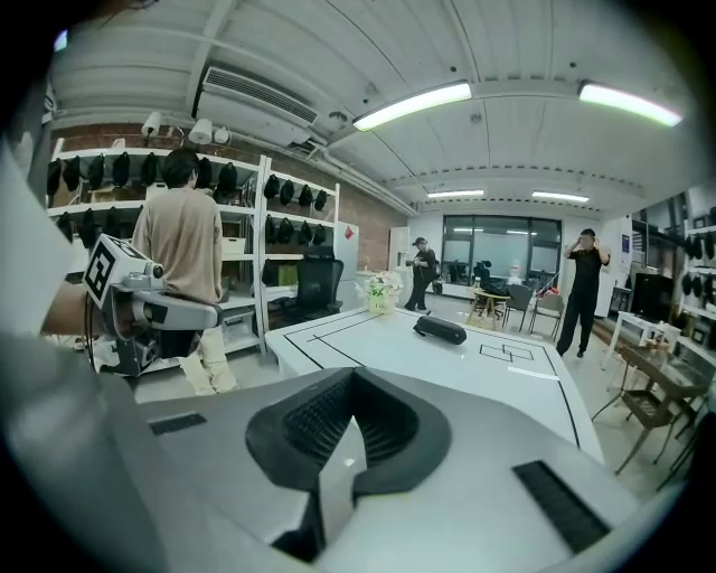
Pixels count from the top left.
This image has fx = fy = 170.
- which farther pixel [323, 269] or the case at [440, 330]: pixel [323, 269]
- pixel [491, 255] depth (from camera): 12.9 ft
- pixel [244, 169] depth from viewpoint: 4.0 ft
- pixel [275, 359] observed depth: 5.0 ft
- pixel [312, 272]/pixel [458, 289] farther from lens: pixel [458, 289]
